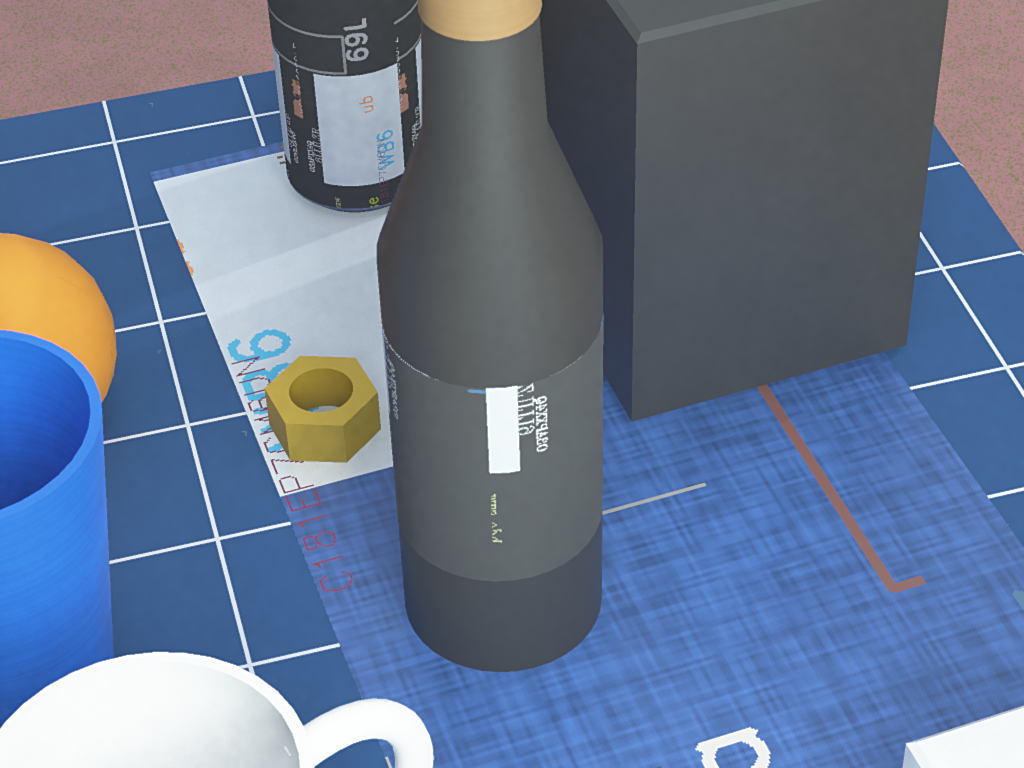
From the camera's point of view, which is nearer: the spot at (742,548) or the spot at (370,227)? -> the spot at (742,548)
Of the nut seen at (320,390) and the spot at (407,745), which one is farther from the camera? -> the nut seen at (320,390)
Can you tell how far the spot at (313,57) is from the camera in inches? -> approximately 32 inches
I need to know if the spot at (891,227) is closer than 12 inches to the camera. -> no
The spot at (313,57) from the nut seen at (320,390), distance in inches? -> approximately 5 inches
distance the spot at (454,322) and the spot at (407,745)
[inches] -> approximately 4 inches
How far does the camera sit from the spot at (454,322) in inches? -> approximately 24 inches
Estimate depth: the spot at (475,741). [inches] -> approximately 26 inches
